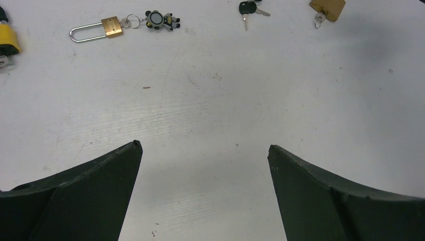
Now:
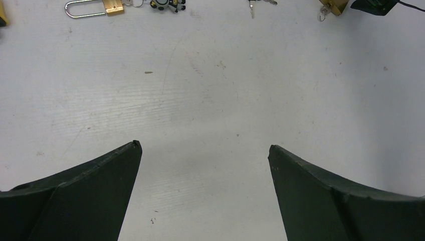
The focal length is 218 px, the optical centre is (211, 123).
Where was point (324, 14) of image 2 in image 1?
[319, 21]
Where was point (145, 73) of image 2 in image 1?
[143, 88]
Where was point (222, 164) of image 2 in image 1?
[222, 174]
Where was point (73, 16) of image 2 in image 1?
[77, 41]
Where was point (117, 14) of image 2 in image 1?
[116, 36]
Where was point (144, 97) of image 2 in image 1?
[142, 111]
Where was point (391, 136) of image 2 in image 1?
[403, 140]
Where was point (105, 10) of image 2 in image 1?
[106, 33]
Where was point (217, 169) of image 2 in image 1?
[217, 180]
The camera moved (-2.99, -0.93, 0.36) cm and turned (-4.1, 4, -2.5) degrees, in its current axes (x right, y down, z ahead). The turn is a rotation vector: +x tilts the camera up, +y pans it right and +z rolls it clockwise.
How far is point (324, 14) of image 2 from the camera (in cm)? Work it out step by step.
In image 1: (319, 21)
Lens distortion: small
Corrected for the turn = (319, 21) rotated by (4.1, -4, 2.5) degrees = (309, 10)
Parallax in x = 309 - 324 = -15 px
Pixels from centre = 309 - 211 = 98 px
Depth = (focal length * move right - pixels from centre * move ahead) / parallax = (218 * (-2.99) - 98 * 0.36) / (-15) = (-651.82 - 35.28) / (-15) = -687.1 / (-15) = 45.8 cm
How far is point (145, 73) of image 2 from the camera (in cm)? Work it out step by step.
In image 1: (143, 88)
Lens distortion: small
Corrected for the turn = (143, 88) rotated by (4.1, -4, 2.5) degrees = (127, 67)
Parallax in x = 127 - 145 = -18 px
Pixels from centre = 127 - 211 = -84 px
Depth = (focal length * move right - pixels from centre * move ahead) / parallax = (218 * (-2.99) - (-84) * 0.36) / (-18) = (-651.82 - (-30.24)) / (-18) = -621.58 / (-18) = 34.5 cm
